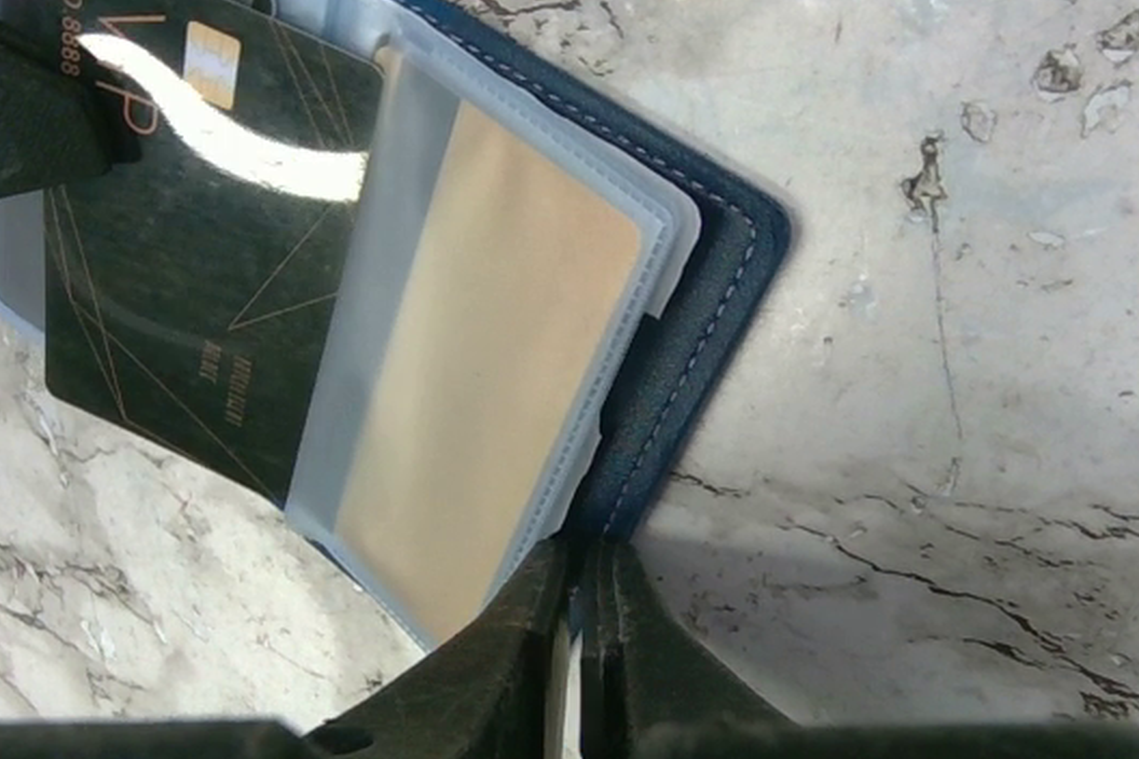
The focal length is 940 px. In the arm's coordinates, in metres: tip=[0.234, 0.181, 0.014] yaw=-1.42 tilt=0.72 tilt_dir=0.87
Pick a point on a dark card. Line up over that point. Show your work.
Dark card: at (197, 242)
Going straight down, the gripper lands at: (600, 546)
Error right in the picture ~ -0.069 m
Error up in the picture ~ 0.047 m
Picture right, in the arm's axes = (cos(yaw), sin(yaw)) = (cos(-1.42), sin(-1.42)) = (0.150, -0.989)
Picture up, in the arm's axes = (-sin(yaw), cos(yaw)) = (0.989, 0.150)
Move = error right * picture right + error up * picture up = -0.069 * (0.150, -0.989) + 0.047 * (0.989, 0.150) = (0.036, 0.075) m
Goal = tip + move = (0.234, 0.181) + (0.036, 0.075) = (0.270, 0.256) m
Distance to move = sqrt(0.036**2 + 0.075**2) = 0.083 m
Lined up to begin with (within 0.02 m)? 0.083 >= 0.02, so no
